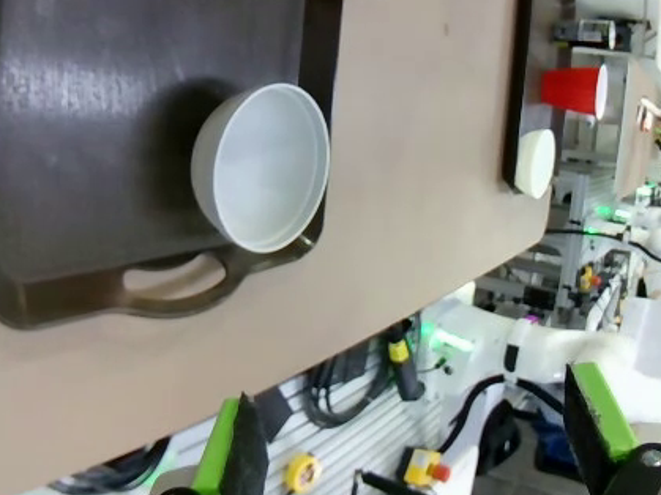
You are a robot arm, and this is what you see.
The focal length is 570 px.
**Question:** How wide is the red cup at (576, 90), so I know how far to open the claw, in centimetres? Answer in JSON.
**Answer:** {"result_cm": 7.6}

**Question:** Checking: how far is the red cup at (576, 90) from my camera right now, in centimetres? Answer in JSON.
**Answer:** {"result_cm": 96.5}

**Question:** distance from camera to the small white bowl at (535, 158), in centimetres? Answer in JSON.
**Answer:** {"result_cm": 90.6}

**Question:** Give an estimate of the distance between the tray at (114, 51) and the red cup at (576, 90). In centimetres, please. Answer in JSON.
**Answer:** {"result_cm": 82.5}

